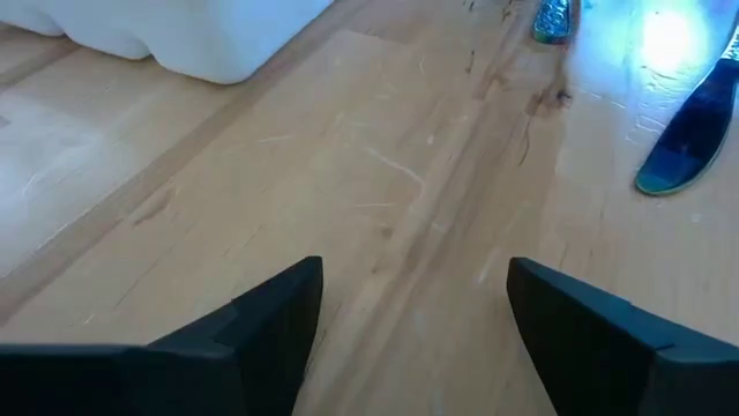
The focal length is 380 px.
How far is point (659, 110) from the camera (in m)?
0.170
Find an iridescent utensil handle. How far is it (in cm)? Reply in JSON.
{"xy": [552, 27], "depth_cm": 21.3}
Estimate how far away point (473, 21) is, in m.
0.222
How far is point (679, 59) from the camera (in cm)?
19.6
